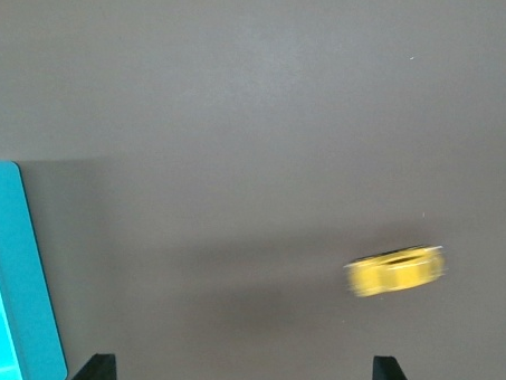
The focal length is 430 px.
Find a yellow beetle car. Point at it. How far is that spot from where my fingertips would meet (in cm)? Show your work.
Where the fingertips would meet: at (246, 363), depth: about 16.4 cm
Yellow beetle car: at (408, 267), depth: about 51.8 cm
Forward = object depth - fingertip depth = 51.8 - 16.4 = 35.4 cm
Right of the fingertips: about 17.1 cm
Down from the fingertips: about 2.0 cm
Distance = sqrt(forward^2 + right^2 + down^2) = sqrt(35.4^2 + 17.1^2 + 2.0^2) = 39.4 cm
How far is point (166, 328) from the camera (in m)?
0.580
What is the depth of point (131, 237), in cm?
56.2
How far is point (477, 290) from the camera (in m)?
0.567
